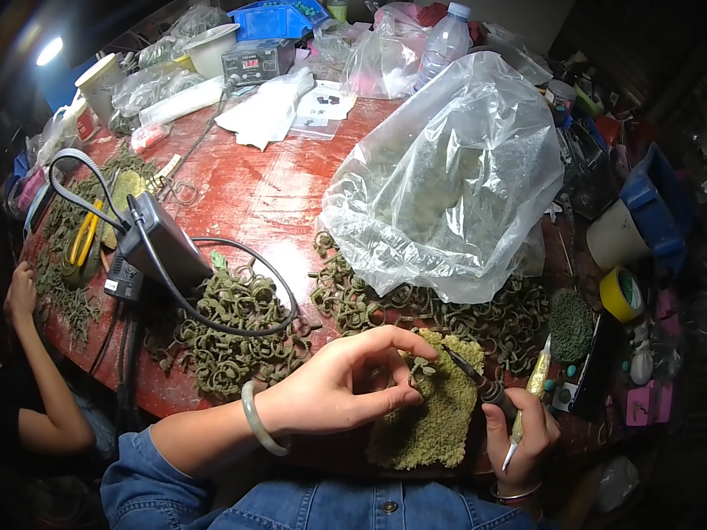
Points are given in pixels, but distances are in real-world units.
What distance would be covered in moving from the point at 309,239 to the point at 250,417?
20.9 centimetres

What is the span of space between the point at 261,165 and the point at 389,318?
0.905ft

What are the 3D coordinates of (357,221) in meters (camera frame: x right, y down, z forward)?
(0.003, -0.038, 0.236)

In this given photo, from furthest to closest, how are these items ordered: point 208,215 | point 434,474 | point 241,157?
point 241,157, point 208,215, point 434,474

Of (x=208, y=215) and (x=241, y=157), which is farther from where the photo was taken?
(x=241, y=157)

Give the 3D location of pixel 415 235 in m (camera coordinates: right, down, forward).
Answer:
(0.060, -0.029, 0.258)

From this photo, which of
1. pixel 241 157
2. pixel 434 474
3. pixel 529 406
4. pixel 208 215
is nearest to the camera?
pixel 529 406

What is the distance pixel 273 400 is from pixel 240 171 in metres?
0.312

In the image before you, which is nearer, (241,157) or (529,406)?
(529,406)

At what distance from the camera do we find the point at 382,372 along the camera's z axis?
22.6cm

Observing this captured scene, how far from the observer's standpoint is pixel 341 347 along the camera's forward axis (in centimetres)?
19.4

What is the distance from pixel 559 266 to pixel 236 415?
1.478ft

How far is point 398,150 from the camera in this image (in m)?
0.255

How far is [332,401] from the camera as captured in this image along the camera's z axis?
17.3cm

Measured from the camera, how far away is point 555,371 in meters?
0.273

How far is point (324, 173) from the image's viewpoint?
1.173 feet

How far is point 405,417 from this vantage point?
0.212 metres

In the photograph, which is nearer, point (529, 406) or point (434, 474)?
point (529, 406)

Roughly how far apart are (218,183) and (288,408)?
31.7 cm

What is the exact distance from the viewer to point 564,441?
0.233 metres

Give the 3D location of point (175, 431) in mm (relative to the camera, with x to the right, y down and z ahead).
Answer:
(-166, 148, 173)

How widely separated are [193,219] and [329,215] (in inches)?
7.89

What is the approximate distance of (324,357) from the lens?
19.1cm
